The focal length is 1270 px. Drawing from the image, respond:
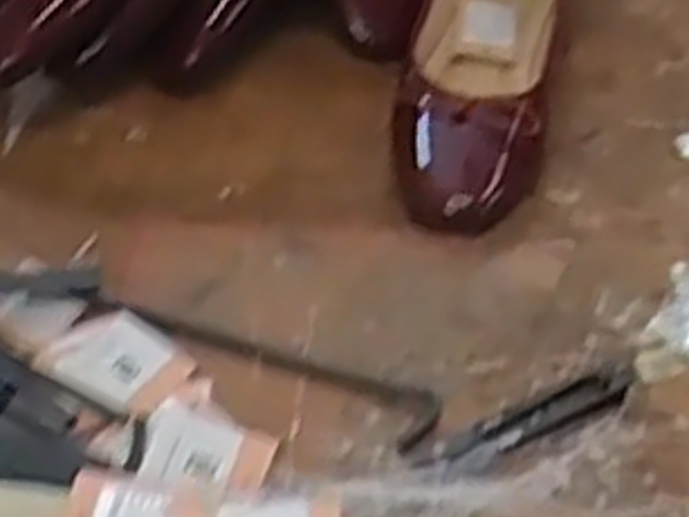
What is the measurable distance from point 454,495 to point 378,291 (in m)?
0.121

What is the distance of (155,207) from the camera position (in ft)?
2.128

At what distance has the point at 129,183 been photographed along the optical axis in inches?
25.98

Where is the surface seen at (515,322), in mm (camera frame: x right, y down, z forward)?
(78, 29, 593)

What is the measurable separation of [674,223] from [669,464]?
146 mm

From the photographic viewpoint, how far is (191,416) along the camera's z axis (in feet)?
1.785

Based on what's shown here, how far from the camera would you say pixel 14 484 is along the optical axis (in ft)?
1.714

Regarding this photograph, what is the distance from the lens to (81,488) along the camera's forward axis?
1.696 feet

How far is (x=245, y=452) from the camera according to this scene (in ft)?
1.736

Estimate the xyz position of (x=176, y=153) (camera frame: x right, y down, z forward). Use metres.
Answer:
(-0.089, -0.055, 0.670)

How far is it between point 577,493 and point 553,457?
1.9 cm

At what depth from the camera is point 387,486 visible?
0.522 m

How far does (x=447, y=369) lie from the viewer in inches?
22.32

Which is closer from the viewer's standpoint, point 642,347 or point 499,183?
point 642,347

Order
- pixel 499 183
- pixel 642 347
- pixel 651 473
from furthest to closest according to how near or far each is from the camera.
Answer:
pixel 499 183, pixel 642 347, pixel 651 473

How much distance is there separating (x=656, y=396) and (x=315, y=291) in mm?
159

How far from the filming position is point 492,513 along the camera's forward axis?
51.3 cm

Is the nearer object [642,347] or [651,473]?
[651,473]

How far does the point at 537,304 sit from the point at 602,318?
0.030 metres

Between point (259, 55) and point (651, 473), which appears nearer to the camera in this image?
point (651, 473)

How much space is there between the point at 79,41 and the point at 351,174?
0.591ft

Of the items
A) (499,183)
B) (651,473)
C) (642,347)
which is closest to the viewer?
(651,473)

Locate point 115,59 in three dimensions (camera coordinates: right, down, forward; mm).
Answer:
(-132, -114, 721)
